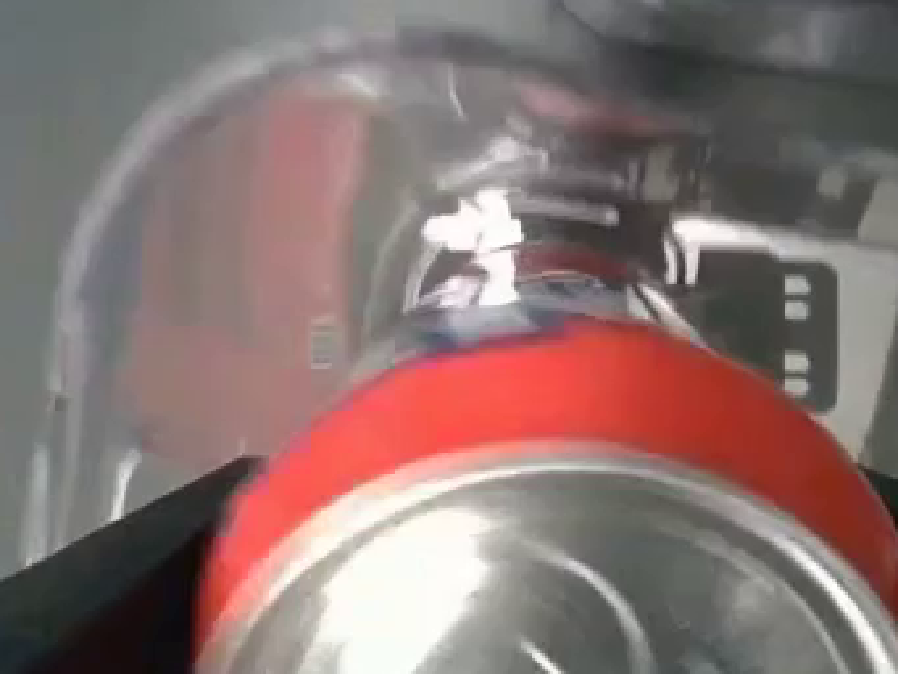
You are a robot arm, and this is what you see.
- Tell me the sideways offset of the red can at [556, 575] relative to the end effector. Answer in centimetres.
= 0.5 to the left
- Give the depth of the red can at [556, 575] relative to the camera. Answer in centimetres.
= 6.2
